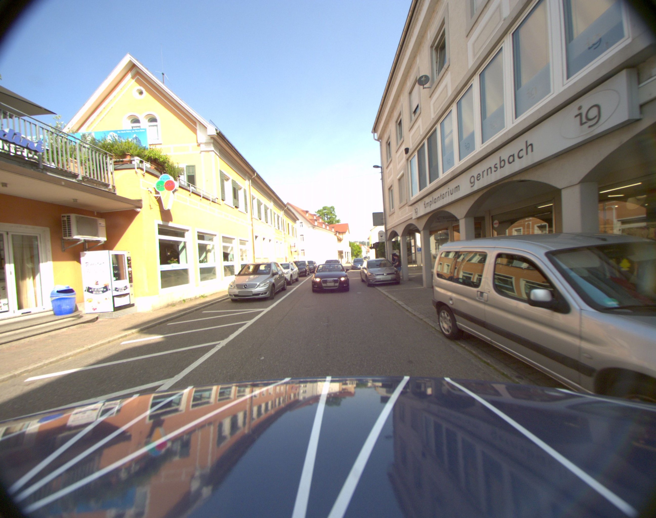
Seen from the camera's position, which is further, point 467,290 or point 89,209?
point 89,209

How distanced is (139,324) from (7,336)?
2.23 m

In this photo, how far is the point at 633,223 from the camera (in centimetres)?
998

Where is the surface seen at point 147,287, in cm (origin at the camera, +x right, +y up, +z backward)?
(-602, -87, -765)

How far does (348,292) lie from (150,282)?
26.0 feet

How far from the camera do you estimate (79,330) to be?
597 centimetres

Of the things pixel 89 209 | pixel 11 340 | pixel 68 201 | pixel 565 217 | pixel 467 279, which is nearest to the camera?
pixel 467 279

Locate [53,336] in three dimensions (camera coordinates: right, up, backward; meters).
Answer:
(-6.49, -1.77, -5.43)

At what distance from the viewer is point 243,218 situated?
16229 mm

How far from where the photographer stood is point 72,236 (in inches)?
247

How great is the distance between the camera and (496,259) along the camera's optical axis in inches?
119

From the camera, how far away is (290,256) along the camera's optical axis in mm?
32762

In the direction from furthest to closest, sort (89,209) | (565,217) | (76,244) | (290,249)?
(290,249) > (89,209) > (76,244) > (565,217)

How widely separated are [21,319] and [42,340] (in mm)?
1107

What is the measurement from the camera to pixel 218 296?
1168 cm

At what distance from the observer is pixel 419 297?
8.90 m

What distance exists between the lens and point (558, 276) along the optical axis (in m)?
2.36

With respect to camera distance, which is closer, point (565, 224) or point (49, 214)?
point (565, 224)

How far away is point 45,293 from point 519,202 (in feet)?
48.4

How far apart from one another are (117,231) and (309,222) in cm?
4268

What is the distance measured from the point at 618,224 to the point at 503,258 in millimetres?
12726

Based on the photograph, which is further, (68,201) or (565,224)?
(68,201)

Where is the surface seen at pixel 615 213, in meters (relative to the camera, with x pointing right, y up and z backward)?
(12.32, 2.06, -9.91)
